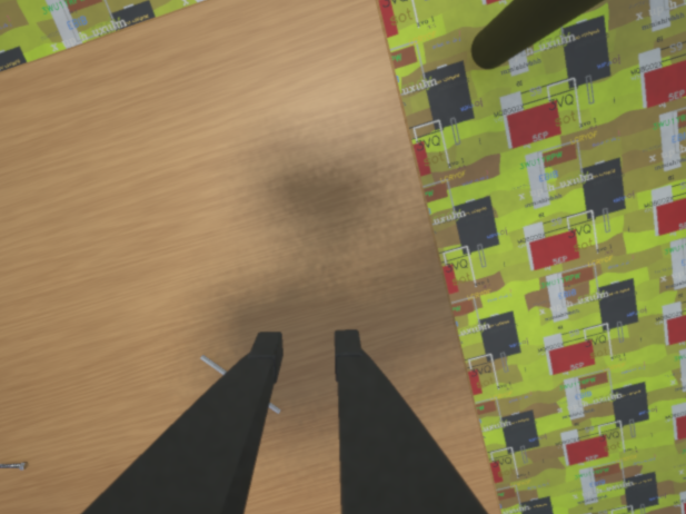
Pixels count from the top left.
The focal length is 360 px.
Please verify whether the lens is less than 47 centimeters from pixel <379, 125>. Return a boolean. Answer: True
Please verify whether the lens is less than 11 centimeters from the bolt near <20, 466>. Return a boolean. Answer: False
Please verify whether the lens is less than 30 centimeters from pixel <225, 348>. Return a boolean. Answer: True
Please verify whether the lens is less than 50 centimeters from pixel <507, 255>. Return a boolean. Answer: False
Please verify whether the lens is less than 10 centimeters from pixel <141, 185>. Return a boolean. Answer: False
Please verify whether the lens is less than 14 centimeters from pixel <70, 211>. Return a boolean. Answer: False
